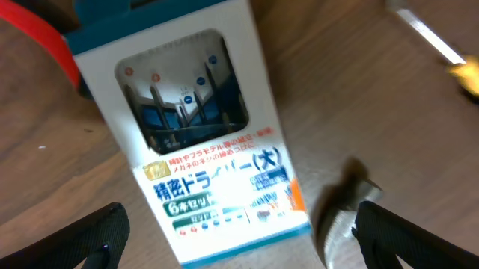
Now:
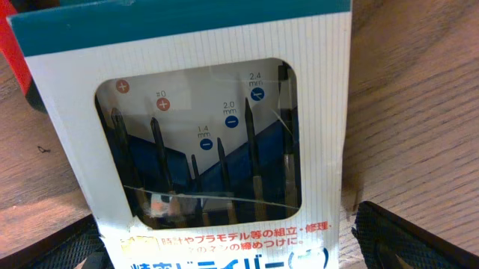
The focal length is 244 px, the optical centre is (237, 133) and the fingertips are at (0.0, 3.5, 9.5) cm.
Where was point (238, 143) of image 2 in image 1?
[208, 95]
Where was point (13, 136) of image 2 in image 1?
[67, 125]
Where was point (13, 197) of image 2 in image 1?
[73, 170]
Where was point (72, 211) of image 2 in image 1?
[112, 174]
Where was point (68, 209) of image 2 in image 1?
[109, 173]
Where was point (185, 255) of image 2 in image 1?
[186, 169]
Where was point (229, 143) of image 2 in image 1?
[202, 95]
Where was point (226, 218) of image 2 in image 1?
[206, 138]
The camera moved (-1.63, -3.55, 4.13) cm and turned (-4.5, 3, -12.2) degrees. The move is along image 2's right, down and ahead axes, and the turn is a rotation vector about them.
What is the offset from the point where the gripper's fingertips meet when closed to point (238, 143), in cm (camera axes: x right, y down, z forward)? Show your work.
Same point in image 1: (208, 95)
Lens distortion: small
Without the rotation = (208, 95) rotated by (4.5, -3, 12.2) degrees = (205, 68)
Disparity in y = 68 - 143 = -75 px
Pixels from centre = 68 - 133 = -65 px
Depth = (focal length × move down - pixels from centre × move ahead) / disparity = (244 × (-3.55) - (-65) × 4.13) / (-75) = (-866.2 - (-268.45)) / (-75) = -597.75 / (-75) = 8.0 cm
Right of the camera = (x - centre x) × depth / focal length = (238 - 237) × 8.0 / 244 = 0.0 cm
Down from the camera = (y - centre y) × depth / focal length = (143 - 133) × 8.0 / 244 = 0.3 cm
Offset = (right, down, depth) - fingertips = (0.0, 0.3, 8.0) - (0.0, 3.5, 9.5) = (0.0, -3.2, -1.5) cm
Between the fingers? no
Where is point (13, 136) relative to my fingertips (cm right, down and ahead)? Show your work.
Same point in image 1: (67, 125)
Lens distortion: small
Without the rotation = (67, 125) rotated by (4.5, -3, 12.2) degrees = (53, 66)
Disparity in y = 66 - 136 = -70 px
Pixels from centre = 66 - 133 = -67 px
Depth = (focal length × move down - pixels from centre × move ahead) / disparity = (244 × (-3.55) - (-67) × 4.13) / (-70) = (-866.2 - (-276.71)) / (-70) = -589.49 / (-70) = 8.4 cm
Right of the camera = (x - centre x) × depth / focal length = (13 - 237) × 8.4 / 244 = -7.7 cm
Down from the camera = (y - centre y) × depth / focal length = (136 - 133) × 8.4 / 244 = 0.1 cm
Offset = (right, down, depth) - fingertips = (-7.7, 0.1, 8.4) - (0.0, 3.5, 9.5) = (-7.7, -3.4, -1.1) cm
Between the fingers? no
